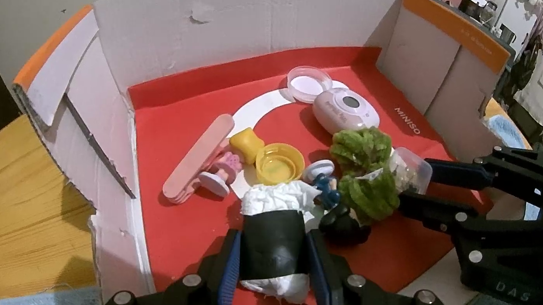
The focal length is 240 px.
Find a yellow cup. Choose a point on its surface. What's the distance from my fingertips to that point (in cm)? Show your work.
Where the fingertips would meet: pixel (273, 238), depth ≈ 13.1 cm
Yellow cup: pixel (280, 163), depth ≈ 14.9 cm
Forward = object depth − fingertip depth = 14.9 − 13.1 = 1.8 cm
Right of the fingertips ≈ 0.5 cm
Down from the fingertips ≈ -4.3 cm
Straight-line distance = √(forward² + right² + down²) = √(1.8² + 0.5² + (-4.3)²) = 4.7 cm
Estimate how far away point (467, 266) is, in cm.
7.5
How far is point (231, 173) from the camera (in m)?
0.140
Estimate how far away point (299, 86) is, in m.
0.198
